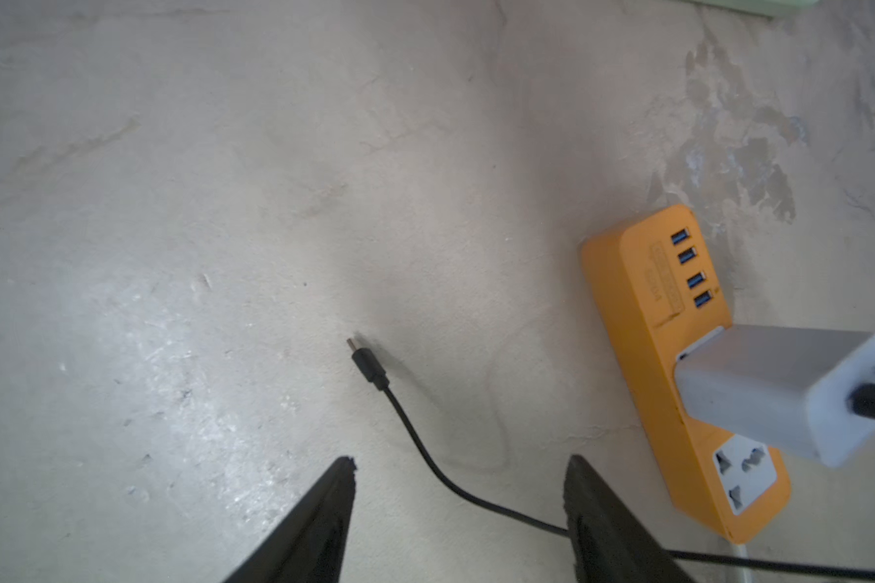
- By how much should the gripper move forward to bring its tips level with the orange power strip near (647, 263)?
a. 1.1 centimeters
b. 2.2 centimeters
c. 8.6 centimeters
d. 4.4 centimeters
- c
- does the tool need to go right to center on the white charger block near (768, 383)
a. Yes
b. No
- a
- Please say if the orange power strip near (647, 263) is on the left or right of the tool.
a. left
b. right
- b
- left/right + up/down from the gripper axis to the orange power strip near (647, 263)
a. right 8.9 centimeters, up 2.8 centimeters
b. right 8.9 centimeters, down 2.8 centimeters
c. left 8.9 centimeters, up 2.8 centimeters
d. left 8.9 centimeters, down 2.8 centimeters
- a
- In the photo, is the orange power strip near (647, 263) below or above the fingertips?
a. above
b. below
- a
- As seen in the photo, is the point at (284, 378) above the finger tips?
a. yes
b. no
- a
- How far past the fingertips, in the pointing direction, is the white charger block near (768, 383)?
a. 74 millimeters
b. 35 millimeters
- b
